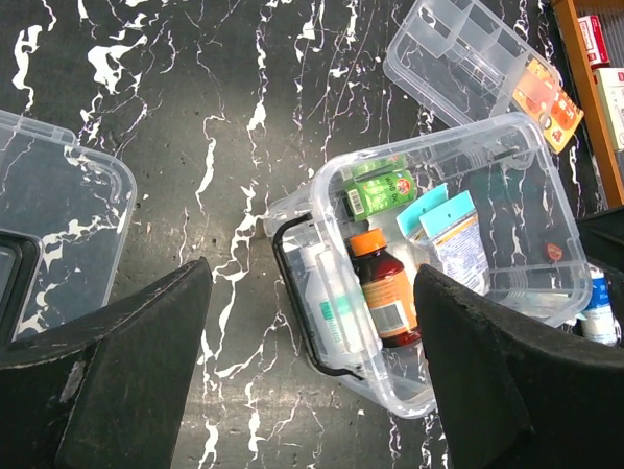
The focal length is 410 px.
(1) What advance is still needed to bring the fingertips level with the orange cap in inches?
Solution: 5.1
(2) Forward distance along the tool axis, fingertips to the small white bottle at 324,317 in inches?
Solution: 2.6
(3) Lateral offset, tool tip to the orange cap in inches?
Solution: 1.9 to the right
